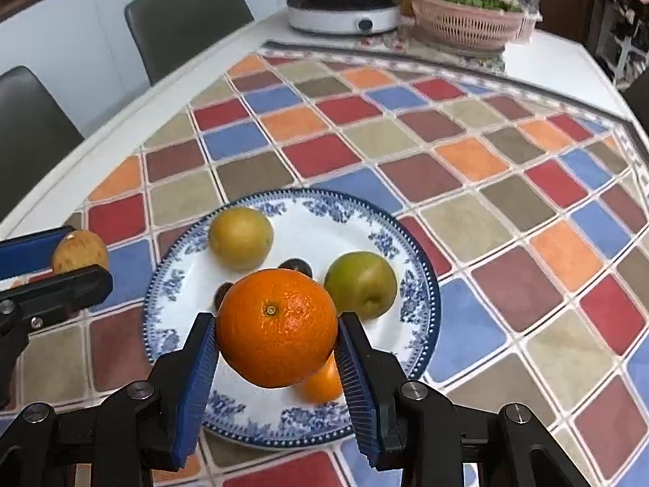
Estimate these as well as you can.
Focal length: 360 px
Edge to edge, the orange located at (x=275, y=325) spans 1.5 inches.
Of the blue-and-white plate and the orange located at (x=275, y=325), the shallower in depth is the orange.
